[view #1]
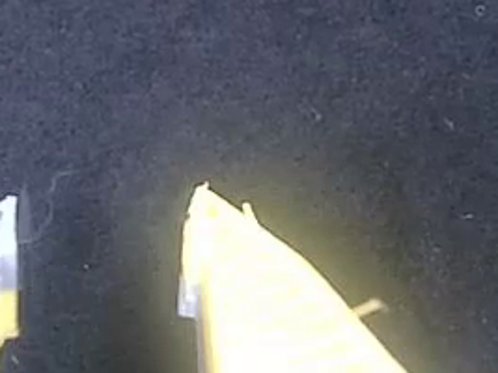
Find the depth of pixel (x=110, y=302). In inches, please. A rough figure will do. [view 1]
roughly 6 inches
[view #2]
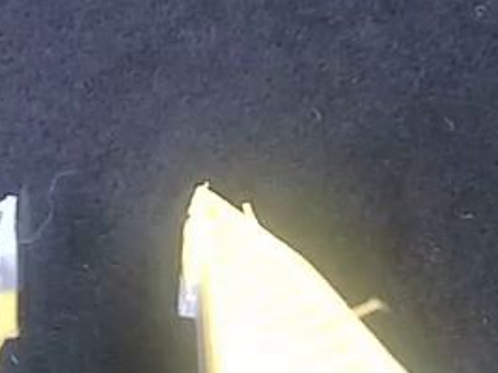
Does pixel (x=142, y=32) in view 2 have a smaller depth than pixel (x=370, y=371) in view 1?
no
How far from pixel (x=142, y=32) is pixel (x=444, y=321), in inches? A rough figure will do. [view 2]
roughly 3 inches
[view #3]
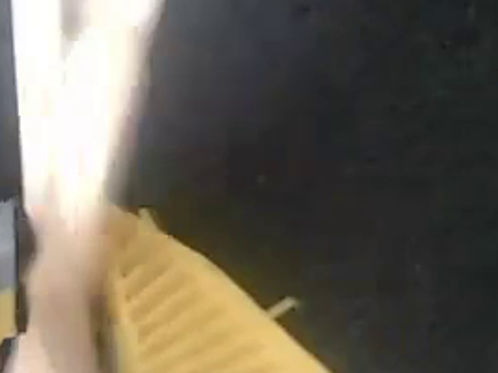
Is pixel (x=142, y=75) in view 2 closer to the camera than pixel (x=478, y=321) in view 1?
yes
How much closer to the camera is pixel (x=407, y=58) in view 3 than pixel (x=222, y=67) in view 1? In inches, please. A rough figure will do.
1 inch
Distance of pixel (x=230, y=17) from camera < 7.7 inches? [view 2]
yes
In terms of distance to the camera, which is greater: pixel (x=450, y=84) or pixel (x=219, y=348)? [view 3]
pixel (x=450, y=84)
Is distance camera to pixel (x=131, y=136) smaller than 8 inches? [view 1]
yes
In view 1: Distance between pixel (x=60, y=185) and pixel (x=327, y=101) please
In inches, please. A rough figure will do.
roughly 2 inches
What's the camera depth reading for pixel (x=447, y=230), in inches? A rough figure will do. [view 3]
roughly 5 inches
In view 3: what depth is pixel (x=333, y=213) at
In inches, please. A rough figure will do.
roughly 5 inches
